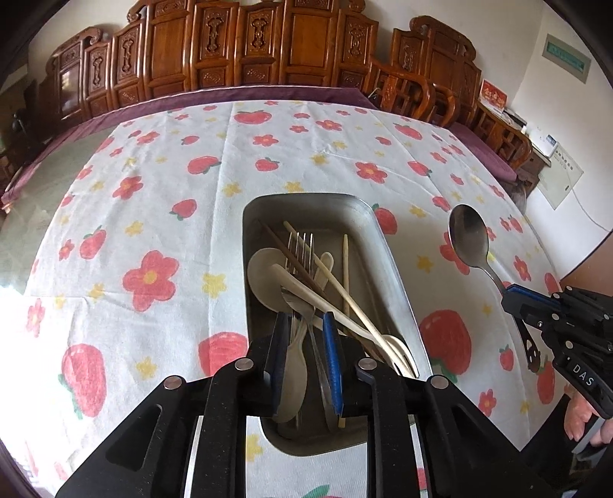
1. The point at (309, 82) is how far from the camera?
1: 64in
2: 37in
2: 37in
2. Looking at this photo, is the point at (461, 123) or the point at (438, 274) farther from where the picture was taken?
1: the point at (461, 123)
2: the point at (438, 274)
1: the point at (461, 123)
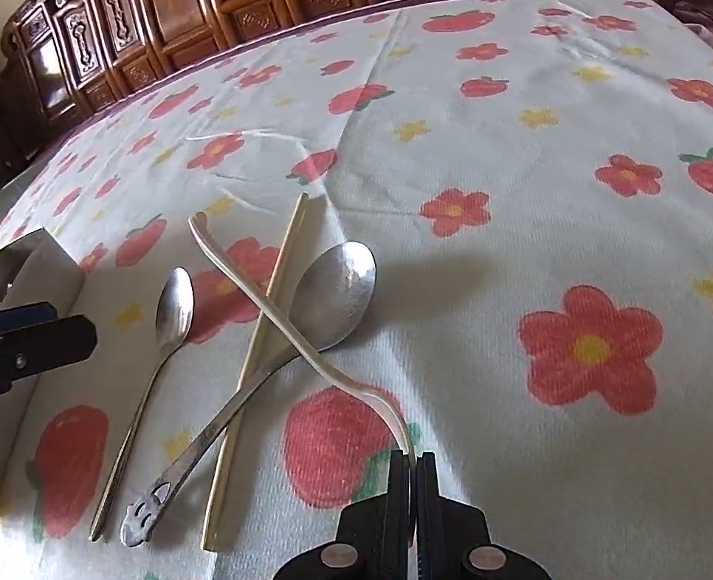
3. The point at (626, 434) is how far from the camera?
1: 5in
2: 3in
1: 5in
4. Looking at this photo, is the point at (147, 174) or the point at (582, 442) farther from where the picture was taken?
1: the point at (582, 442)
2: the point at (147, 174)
2: the point at (147, 174)
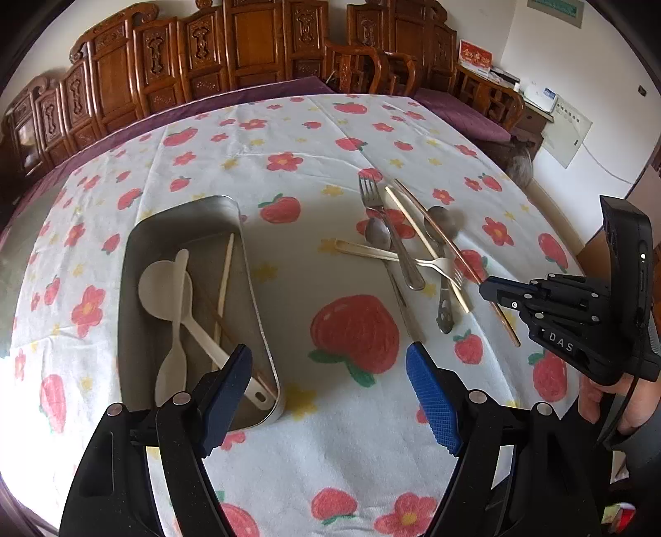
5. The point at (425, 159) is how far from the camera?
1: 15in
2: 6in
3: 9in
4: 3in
1: 15in
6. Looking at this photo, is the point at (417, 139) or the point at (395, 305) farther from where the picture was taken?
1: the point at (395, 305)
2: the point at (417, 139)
2: the point at (417, 139)
